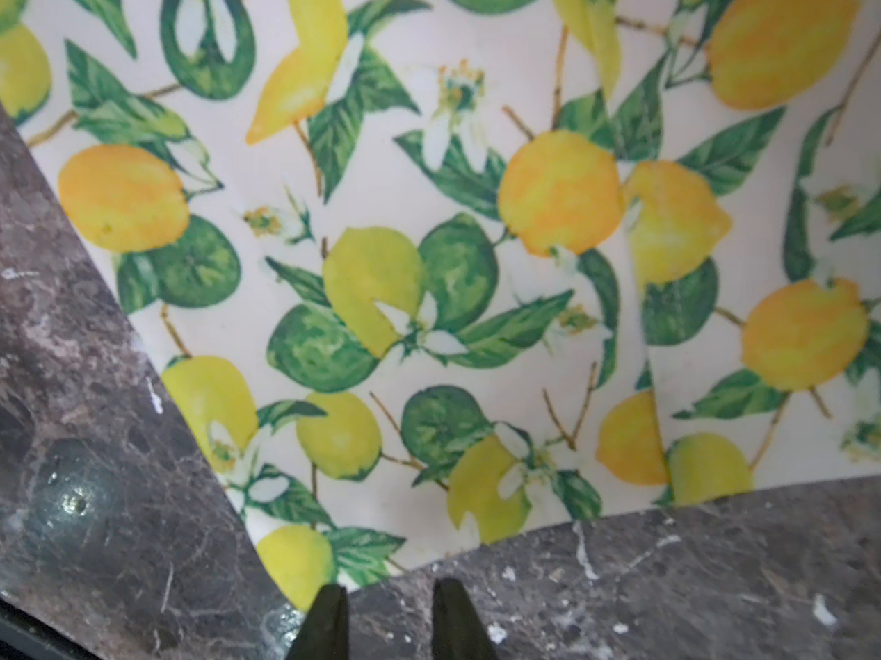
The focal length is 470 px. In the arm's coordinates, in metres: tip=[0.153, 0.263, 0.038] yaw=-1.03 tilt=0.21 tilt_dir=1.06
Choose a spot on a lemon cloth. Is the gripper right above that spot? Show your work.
Lemon cloth: at (551, 224)
Spot straight below the gripper: (402, 526)
Gap right in the image ~ 0.029 m
Gap up in the image ~ 0.070 m
Image right, in the arm's axes = (cos(yaw), sin(yaw)) = (cos(-1.03), sin(-1.03)) = (0.515, -0.857)
Image up, in the arm's axes = (-sin(yaw), cos(yaw)) = (0.857, 0.515)
Move = gap right * image right + gap up * image up = 0.029 * (0.515, -0.857) + 0.070 * (0.857, 0.515) = (0.075, 0.011) m
Target = tip + move = (0.153, 0.263) + (0.075, 0.011) = (0.228, 0.274) m
Distance to move = sqrt(0.075**2 + 0.011**2) = 0.076 m
Lined up (within 0.02 m)? 0.076 >= 0.02, so no
